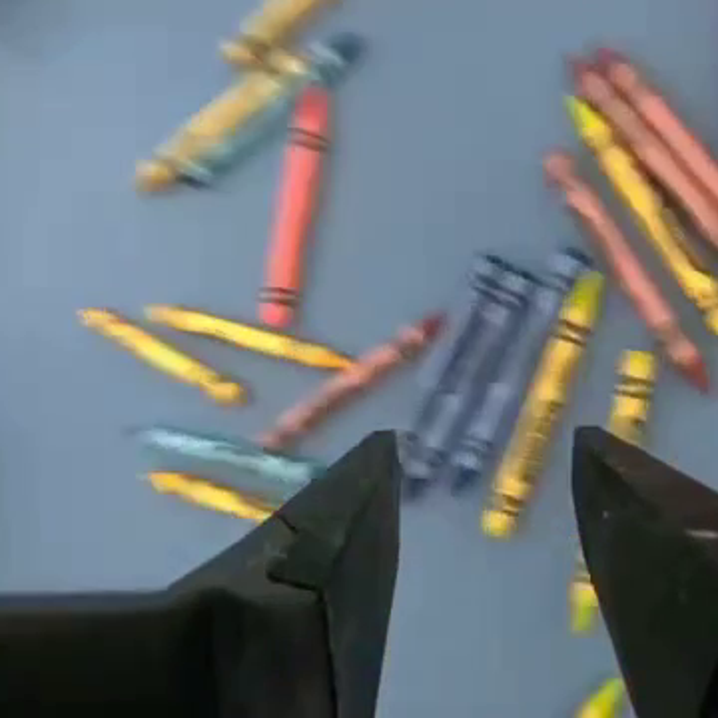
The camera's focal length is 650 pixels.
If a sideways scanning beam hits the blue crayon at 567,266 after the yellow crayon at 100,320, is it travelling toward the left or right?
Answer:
right
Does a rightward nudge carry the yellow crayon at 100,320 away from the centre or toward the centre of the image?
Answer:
toward the centre
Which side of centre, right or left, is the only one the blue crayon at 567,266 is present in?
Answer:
right
